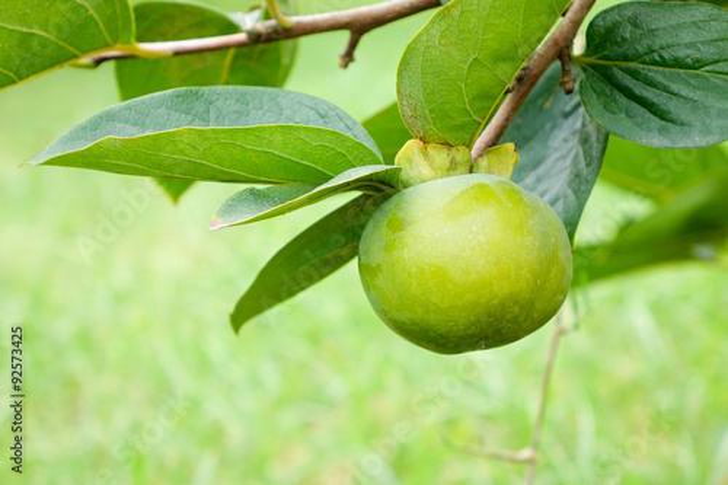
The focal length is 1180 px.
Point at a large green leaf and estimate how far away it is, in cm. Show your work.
Position in the image: (226, 155)
Endpoints: (31, 163), (374, 155)
Span in pixels = √((374 − 31)² + (163 − 155)²) = 343 px
True span ≈ 10.6 cm
Distance from the camera = focal length × true span / span in pixels = 1180 × 10.6 / 343 = 36.5 cm
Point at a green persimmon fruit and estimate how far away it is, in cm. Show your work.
Position in the image: (465, 262)
Endpoints: (360, 265), (570, 261)
Span in pixels = √((570 − 360)² + (265 − 261)²) = 210 px
True span ≈ 6.5 cm
Distance from the camera = focal length × true span / span in pixels = 1180 × 6.5 / 210 = 36.5 cm
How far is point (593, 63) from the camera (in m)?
0.442
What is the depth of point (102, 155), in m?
0.362
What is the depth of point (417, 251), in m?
0.366
